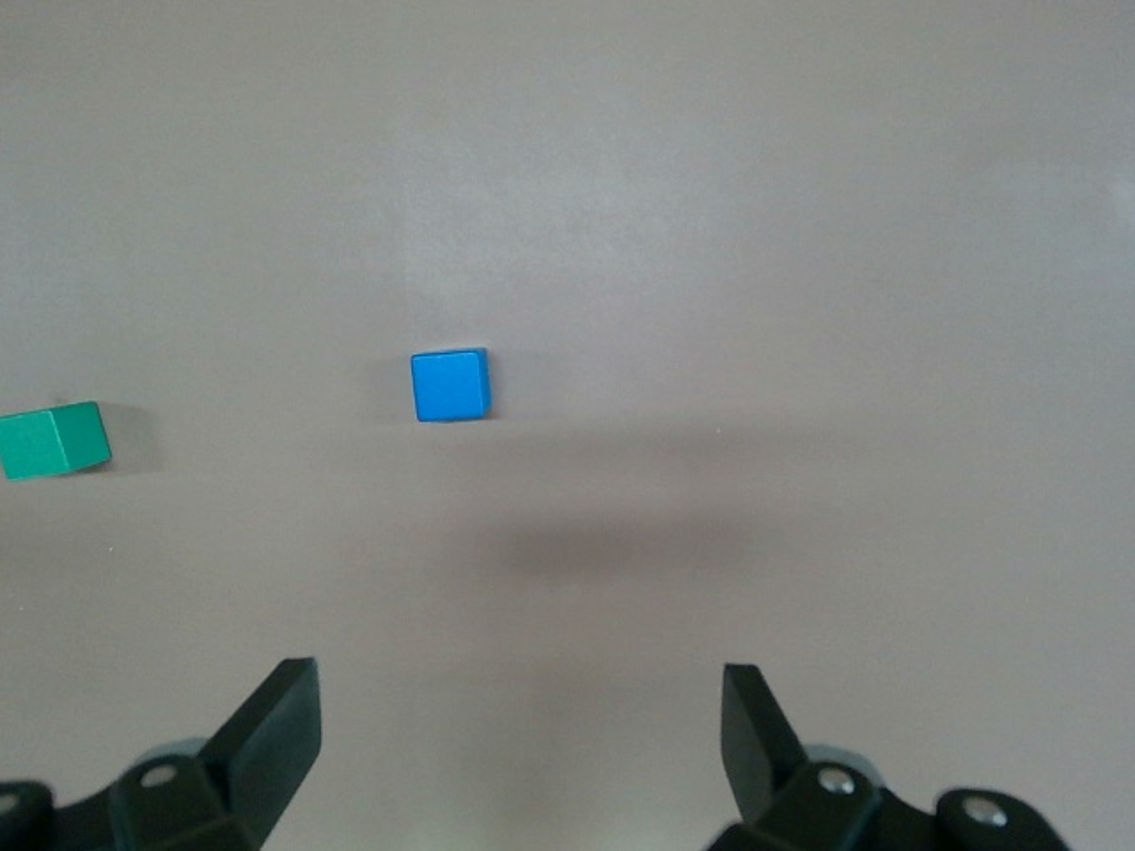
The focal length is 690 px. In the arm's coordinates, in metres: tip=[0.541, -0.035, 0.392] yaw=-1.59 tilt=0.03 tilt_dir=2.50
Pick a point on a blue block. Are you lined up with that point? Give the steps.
Blue block: at (451, 380)
Where the gripper would land: (562, 433)
Offset right in the image ≈ -0.079 m
Offset up in the image ≈ 0.047 m
Image right, in the arm's axes = (cos(yaw), sin(yaw)) = (cos(-1.59), sin(-1.59)) = (-0.019, -1.000)
Image up, in the arm's axes = (-sin(yaw), cos(yaw)) = (1.000, -0.019)
Move = offset right * image right + offset up * image up = -0.079 * (-0.019, -1.000) + 0.047 * (1.000, -0.019) = (0.049, 0.078) m
Goal = tip + move = (0.541, -0.035) + (0.049, 0.078) = (0.590, 0.043) m
Distance to move = sqrt(0.049^2 + 0.078^2) = 0.092 m
Lined up (within 0.02 m)? 0.092 >= 0.02, so no
